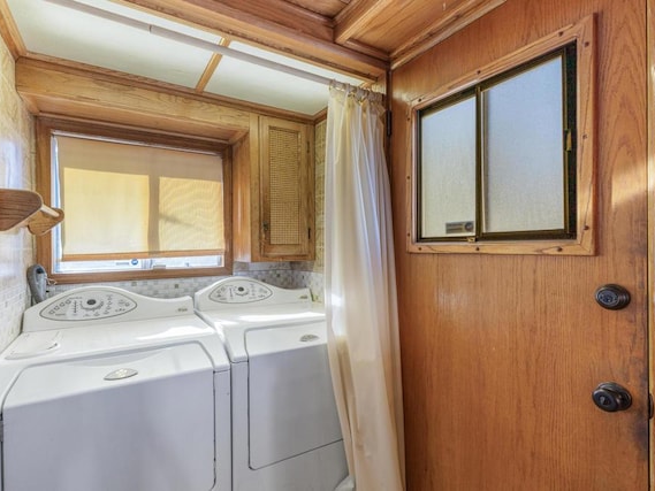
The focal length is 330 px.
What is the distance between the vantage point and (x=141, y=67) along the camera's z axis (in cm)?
159

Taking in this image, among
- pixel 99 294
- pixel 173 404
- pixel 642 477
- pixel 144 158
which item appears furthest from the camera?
pixel 144 158

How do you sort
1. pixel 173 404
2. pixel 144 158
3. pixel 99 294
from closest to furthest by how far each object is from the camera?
pixel 173 404 < pixel 99 294 < pixel 144 158

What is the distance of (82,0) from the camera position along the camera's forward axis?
1198 mm

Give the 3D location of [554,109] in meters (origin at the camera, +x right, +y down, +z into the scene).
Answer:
(0.68, -0.41, 1.02)

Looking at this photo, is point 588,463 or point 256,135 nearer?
point 588,463

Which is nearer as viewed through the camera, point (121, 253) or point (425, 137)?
point (425, 137)

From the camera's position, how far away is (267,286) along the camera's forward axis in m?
2.18

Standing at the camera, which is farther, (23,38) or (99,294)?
(99,294)

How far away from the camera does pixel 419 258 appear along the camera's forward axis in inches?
57.4

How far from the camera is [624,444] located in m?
0.90

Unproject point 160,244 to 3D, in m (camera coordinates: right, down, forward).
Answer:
(-1.08, -0.01, 2.08)

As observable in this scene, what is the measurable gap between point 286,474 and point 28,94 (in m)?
2.08

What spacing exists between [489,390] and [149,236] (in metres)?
1.98

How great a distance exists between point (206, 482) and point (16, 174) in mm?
1556

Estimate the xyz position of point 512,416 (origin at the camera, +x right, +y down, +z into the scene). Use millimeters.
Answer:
(616, 573, 1134)

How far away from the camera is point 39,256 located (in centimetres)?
175

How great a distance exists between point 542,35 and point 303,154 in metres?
1.48

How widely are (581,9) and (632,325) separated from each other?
0.87m

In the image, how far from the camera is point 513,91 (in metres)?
1.12

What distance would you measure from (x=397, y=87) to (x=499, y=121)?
0.55 m

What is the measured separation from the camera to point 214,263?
233cm

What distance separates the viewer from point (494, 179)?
1.18 metres
